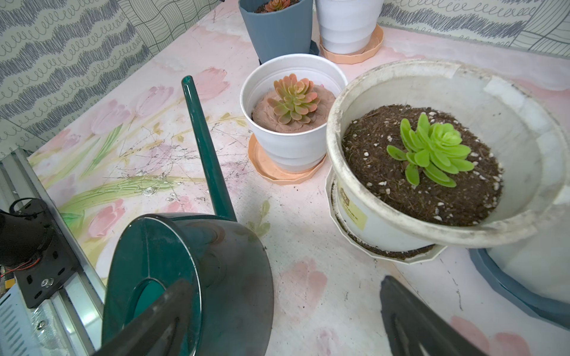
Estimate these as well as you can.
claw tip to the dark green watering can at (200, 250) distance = 7.6 centimetres
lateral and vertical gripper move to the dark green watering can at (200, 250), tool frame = 5.9 centimetres to the left, 2.2 centimetres down
